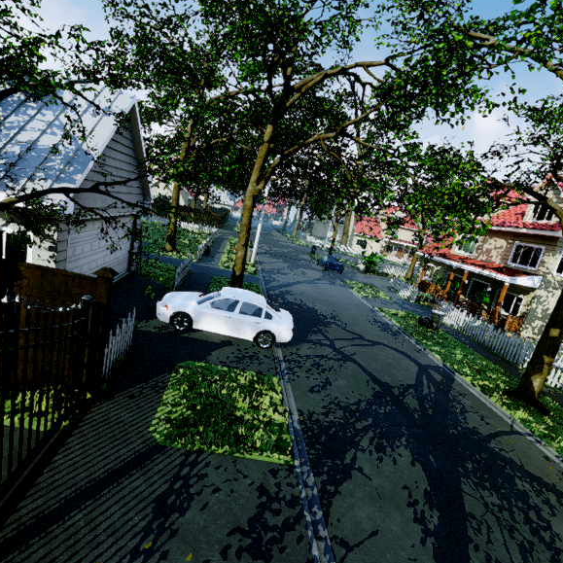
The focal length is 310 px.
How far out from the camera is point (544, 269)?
17.5 meters

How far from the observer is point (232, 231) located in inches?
1801

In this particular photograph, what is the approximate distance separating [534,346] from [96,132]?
1934cm

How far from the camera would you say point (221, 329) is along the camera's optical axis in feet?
32.8

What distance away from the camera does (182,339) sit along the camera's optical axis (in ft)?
30.8

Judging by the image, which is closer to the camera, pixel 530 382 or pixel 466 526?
pixel 466 526

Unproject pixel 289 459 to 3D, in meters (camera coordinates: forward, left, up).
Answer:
(6.04, -0.14, -3.40)

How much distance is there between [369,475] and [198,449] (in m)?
3.27

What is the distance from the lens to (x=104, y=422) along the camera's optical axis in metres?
5.66

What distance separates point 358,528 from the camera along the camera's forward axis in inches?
197

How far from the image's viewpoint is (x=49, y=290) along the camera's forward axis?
5610mm

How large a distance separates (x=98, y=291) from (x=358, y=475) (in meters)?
5.96

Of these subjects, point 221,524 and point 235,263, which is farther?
point 235,263

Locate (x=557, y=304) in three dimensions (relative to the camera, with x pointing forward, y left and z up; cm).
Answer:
(1028, -890, -74)

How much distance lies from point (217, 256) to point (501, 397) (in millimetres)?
18851

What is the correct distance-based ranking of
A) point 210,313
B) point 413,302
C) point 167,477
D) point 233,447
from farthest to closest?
point 413,302 > point 210,313 > point 233,447 > point 167,477

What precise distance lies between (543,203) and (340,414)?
972 cm

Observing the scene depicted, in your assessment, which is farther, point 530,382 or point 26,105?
point 530,382

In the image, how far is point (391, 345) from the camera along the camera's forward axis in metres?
13.4

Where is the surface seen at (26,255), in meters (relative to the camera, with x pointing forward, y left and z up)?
(7.17, 6.00, 0.62)

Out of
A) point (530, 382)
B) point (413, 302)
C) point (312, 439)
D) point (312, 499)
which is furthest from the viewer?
point (413, 302)

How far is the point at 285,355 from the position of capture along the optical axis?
33.8ft

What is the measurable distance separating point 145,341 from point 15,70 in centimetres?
666
